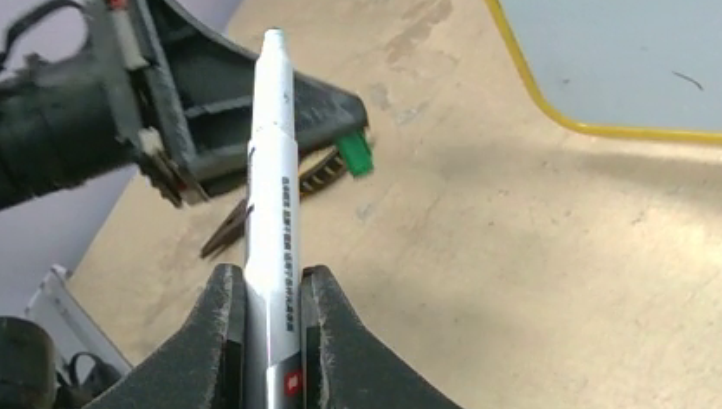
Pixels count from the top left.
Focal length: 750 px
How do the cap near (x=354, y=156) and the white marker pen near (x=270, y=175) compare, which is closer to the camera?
the white marker pen

